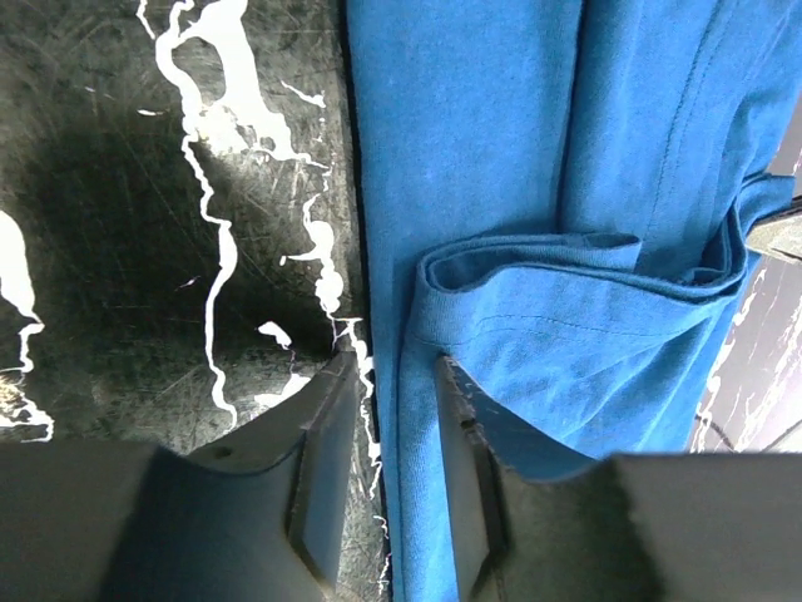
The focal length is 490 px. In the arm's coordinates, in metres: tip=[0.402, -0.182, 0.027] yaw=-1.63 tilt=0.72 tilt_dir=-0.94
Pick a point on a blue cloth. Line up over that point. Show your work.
Blue cloth: at (567, 156)
Spot straight below the gripper: (379, 354)
Error right in the picture ≈ 0.073 m
Error up in the picture ≈ 0.057 m
Picture right, in the arm's axes = (cos(yaw), sin(yaw)) = (cos(-1.63), sin(-1.63)) = (-0.059, -0.998)
Picture up, in the arm's axes = (-sin(yaw), cos(yaw)) = (0.998, -0.059)
Move = error right · picture right + error up · picture up = 0.073 · (-0.059, -0.998) + 0.057 · (0.998, -0.059) = (0.053, -0.076) m
Target = tip + move = (0.402, -0.182) + (0.053, -0.076) = (0.455, -0.258) m
Distance to move = √(0.053² + (-0.076)²) = 0.093 m
Lined up before the move (within 0.02 m)? 0.093 ≥ 0.02, so no
